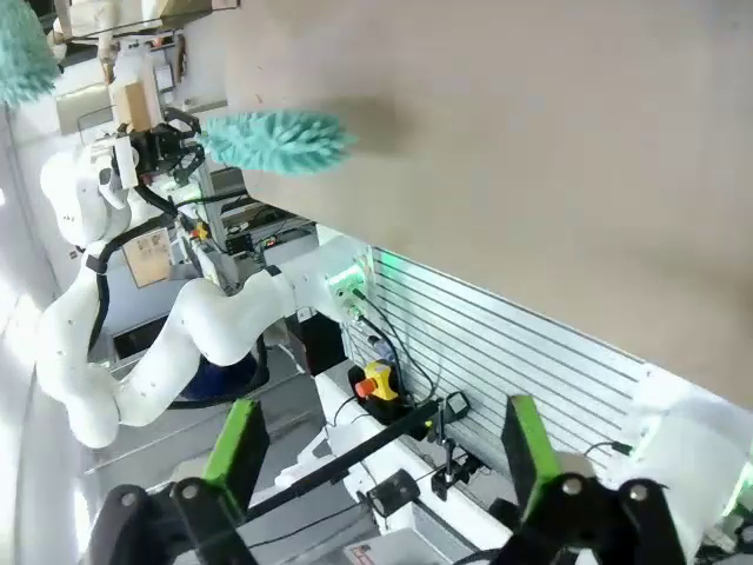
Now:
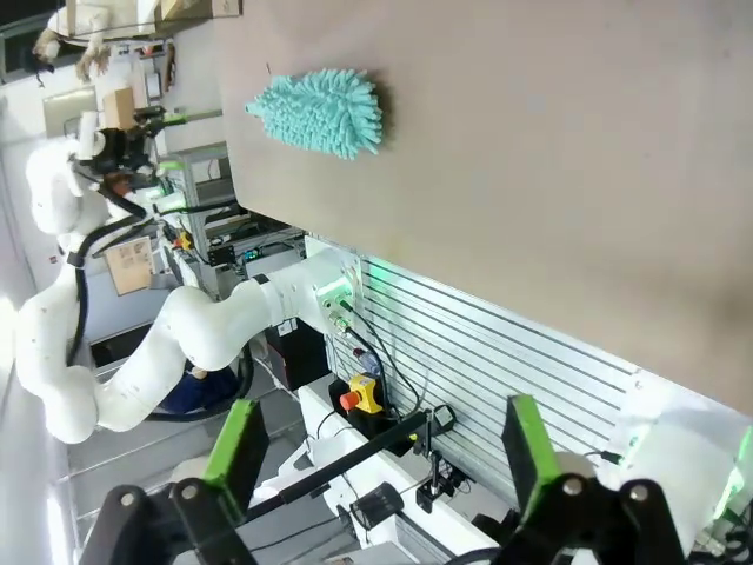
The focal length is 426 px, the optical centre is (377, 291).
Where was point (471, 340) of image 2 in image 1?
[482, 328]
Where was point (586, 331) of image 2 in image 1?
[591, 324]
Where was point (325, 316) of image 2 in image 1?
[338, 304]
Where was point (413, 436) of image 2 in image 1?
[428, 422]
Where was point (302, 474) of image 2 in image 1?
[319, 463]
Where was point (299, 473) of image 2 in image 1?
[317, 462]
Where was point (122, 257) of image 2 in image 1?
[141, 249]
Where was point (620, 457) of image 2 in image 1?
[631, 448]
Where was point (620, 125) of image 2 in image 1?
[620, 110]
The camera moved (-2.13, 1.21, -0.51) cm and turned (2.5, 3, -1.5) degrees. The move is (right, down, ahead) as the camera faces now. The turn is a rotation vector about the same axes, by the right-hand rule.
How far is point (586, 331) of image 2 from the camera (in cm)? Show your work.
Same point in image 1: (591, 324)
Lens distortion: too large to triangulate
Depth ≈ 36.1 cm
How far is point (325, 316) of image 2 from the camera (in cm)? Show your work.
Same point in image 1: (338, 304)
Lens distortion: small
Corrected for the turn = (338, 304) rotated by (-2.5, -3, 1.5) degrees = (315, 321)
Parallax in x = 315 - 325 = -10 px
Pixels from centre = 315 - 377 = -62 px
Depth = (focal length · move right - pixels from centre · move ahead) / parallax = (426 · (-2.13) - (-62) · (-0.51)) / (-10) = (-907.38 - 31.62) / (-10) = -939 / (-10) = 93.9 cm
